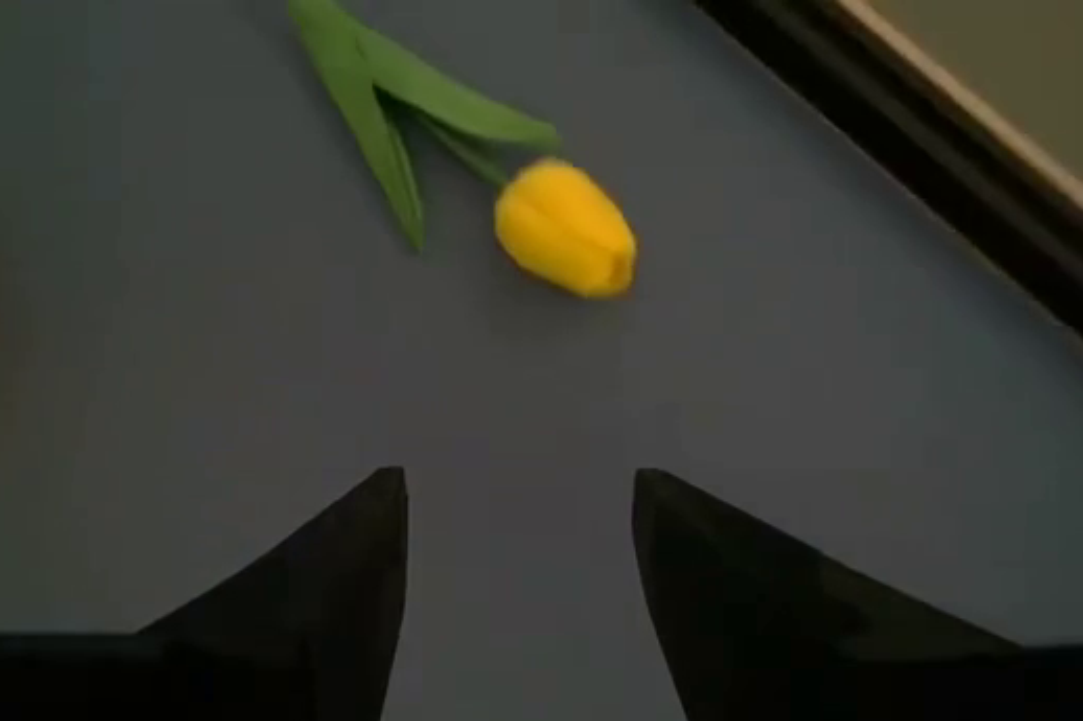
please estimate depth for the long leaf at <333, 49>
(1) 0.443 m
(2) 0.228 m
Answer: 2
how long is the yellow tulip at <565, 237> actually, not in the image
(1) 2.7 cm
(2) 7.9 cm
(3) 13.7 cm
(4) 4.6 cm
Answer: 4
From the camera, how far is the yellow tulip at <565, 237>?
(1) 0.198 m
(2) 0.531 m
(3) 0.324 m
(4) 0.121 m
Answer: 1
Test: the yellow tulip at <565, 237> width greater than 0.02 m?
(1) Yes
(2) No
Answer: 1
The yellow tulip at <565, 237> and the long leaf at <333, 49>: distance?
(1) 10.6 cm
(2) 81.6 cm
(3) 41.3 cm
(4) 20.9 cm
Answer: 1
